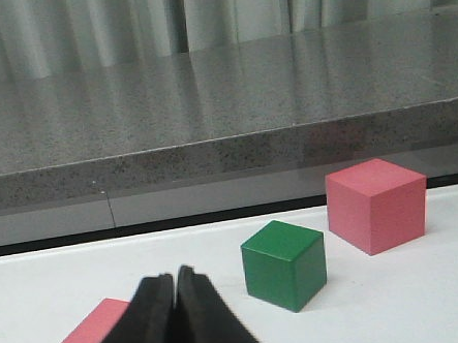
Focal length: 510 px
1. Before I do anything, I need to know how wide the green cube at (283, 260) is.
Around 73 mm across.
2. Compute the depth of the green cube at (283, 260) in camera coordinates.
388 mm from the camera.
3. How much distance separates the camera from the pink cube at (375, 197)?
Approximately 433 mm.
